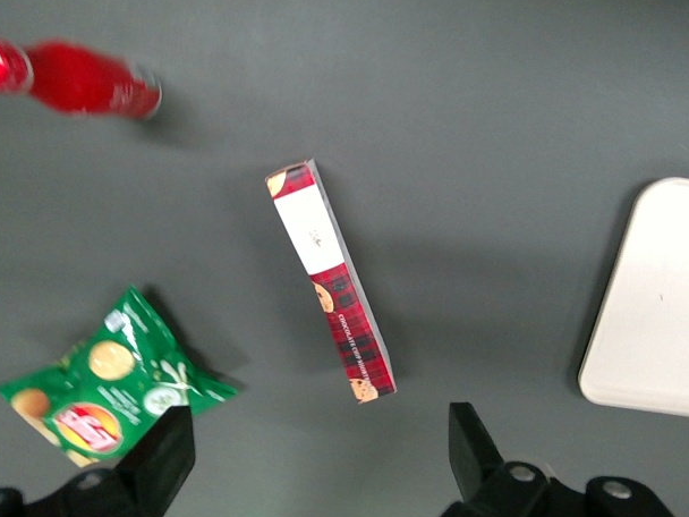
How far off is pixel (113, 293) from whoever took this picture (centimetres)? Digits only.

50.6

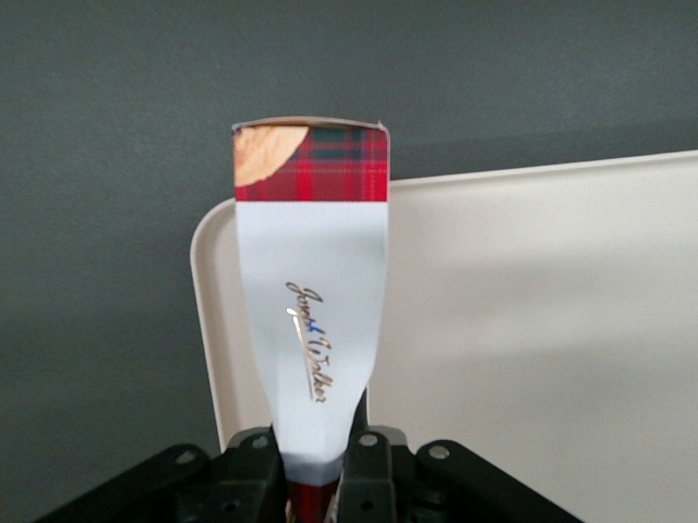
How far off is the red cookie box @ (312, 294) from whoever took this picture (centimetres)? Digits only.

10.5

